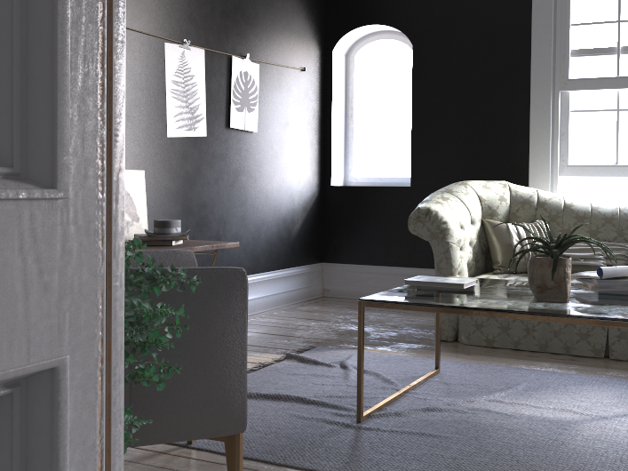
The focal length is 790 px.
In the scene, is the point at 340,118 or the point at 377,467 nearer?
the point at 377,467

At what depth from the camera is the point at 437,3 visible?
7.07 m

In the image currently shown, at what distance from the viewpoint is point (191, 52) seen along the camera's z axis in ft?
19.0

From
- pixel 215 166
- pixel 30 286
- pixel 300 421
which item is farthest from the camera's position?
pixel 215 166

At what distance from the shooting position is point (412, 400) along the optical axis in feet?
12.9

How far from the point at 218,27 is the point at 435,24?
83.6 inches

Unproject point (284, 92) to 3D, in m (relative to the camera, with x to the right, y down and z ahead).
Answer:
(-0.26, -1.27, 6.99)

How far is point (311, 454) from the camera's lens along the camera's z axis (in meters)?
3.15

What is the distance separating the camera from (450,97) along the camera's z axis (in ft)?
23.1

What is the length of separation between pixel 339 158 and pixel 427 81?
47.9 inches

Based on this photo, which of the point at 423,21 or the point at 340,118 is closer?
the point at 423,21

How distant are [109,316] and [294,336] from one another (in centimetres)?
484

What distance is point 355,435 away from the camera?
3390mm

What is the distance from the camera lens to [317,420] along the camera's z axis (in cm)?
359

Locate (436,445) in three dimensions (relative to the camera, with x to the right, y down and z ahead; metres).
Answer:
(0.51, 0.86, 3.24)

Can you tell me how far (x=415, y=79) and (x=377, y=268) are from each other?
5.94 ft

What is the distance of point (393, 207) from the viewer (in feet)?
24.2

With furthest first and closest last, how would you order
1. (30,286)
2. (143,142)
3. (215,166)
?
(215,166) → (143,142) → (30,286)

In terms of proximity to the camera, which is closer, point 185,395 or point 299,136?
point 185,395

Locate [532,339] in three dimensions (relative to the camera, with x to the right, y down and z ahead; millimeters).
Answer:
(1438, 687, 5133)

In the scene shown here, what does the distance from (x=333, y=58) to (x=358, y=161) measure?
1.05 metres

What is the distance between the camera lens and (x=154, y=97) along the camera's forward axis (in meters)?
5.45

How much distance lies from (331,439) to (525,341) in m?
2.26
